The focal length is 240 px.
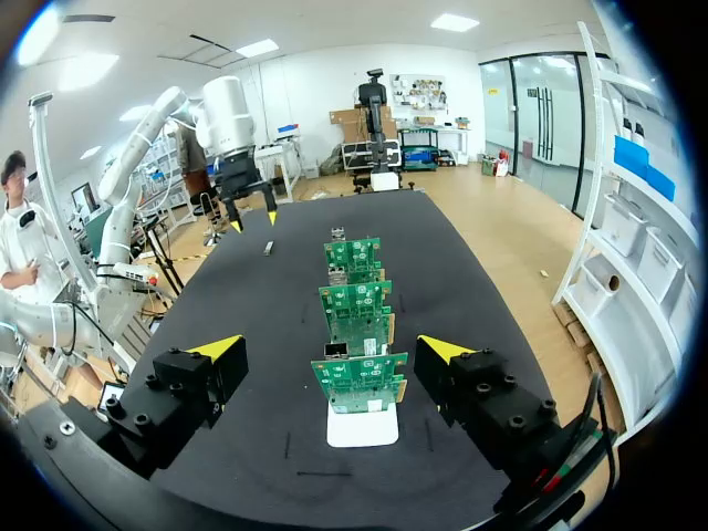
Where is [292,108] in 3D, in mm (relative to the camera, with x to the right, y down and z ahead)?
(-755, -2401, 3151)

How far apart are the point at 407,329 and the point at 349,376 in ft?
0.656

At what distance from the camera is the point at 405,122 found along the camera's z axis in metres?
3.418

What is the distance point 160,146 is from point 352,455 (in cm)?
473.3

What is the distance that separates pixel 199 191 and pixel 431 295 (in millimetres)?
2607

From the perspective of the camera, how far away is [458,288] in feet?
1.228

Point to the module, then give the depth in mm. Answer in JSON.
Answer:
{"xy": [268, 249], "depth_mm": 571}

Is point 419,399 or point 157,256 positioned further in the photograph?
point 157,256

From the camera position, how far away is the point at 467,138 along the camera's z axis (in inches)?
138.66

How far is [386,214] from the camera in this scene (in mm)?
651

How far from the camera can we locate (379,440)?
0.631 ft

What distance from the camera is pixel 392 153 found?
2.615m

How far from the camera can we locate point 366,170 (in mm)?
2923

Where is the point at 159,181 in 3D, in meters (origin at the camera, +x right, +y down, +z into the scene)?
(-2.880, -1.224, 2.779)

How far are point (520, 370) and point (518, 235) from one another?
2036 mm

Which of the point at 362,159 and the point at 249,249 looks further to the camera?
the point at 362,159

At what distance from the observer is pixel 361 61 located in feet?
9.008

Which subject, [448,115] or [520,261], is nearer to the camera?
[520,261]
